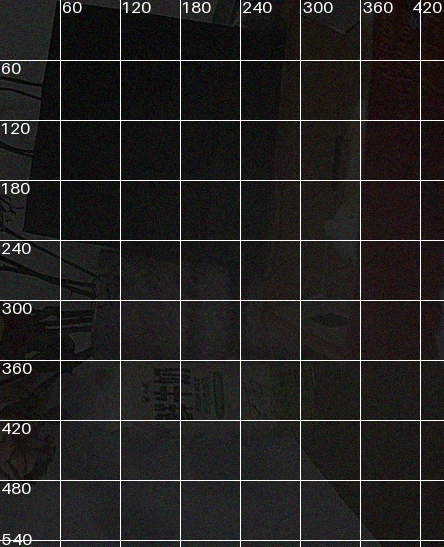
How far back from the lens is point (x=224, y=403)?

56.3 cm

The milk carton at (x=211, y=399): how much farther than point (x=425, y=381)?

19.1 cm

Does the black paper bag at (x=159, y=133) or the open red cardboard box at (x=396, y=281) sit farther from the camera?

the black paper bag

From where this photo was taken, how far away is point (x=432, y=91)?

33.5 cm

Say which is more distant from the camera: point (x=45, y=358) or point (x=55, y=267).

point (x=55, y=267)

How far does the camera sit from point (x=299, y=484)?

77.6 cm

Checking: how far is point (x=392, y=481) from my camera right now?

40.7 cm

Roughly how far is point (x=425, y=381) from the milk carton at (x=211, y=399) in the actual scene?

25.1 cm

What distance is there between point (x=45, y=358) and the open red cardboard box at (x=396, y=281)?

38.9 cm

